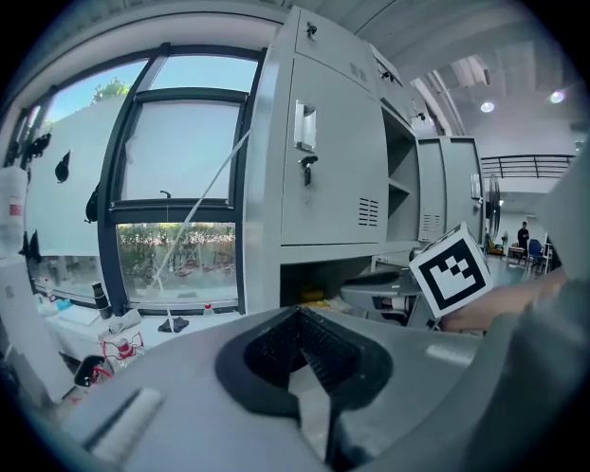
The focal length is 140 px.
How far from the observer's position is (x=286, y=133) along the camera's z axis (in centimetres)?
20.8

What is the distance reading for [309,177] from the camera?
0.196 metres

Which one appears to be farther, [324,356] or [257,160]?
[257,160]

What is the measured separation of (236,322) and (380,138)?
0.470m

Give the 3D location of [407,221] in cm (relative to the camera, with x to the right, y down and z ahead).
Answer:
(45.8, -6.0, 49.3)

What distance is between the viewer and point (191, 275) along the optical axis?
0.834 m

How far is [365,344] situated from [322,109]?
0.352 m

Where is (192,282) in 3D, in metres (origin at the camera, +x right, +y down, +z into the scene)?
(-0.711, 0.324, 0.843)

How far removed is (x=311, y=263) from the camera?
64.1cm

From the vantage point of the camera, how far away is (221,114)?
0.731 metres

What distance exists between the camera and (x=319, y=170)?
239mm

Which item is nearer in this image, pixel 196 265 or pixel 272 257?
pixel 272 257

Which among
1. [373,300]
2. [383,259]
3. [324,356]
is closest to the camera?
[324,356]

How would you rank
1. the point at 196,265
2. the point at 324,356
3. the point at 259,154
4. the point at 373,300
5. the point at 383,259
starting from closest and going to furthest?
the point at 324,356, the point at 373,300, the point at 259,154, the point at 383,259, the point at 196,265

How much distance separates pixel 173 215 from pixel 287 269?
0.724m

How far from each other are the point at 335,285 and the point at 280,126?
492 mm

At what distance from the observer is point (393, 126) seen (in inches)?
14.67

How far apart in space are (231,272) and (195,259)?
257 mm

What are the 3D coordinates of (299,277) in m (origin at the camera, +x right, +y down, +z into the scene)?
(0.021, 0.209, 0.707)

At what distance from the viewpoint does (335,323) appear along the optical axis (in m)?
0.078

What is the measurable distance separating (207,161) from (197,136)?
0.192 meters

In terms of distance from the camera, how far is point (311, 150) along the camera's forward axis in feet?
0.749

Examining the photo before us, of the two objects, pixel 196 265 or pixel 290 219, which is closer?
pixel 290 219
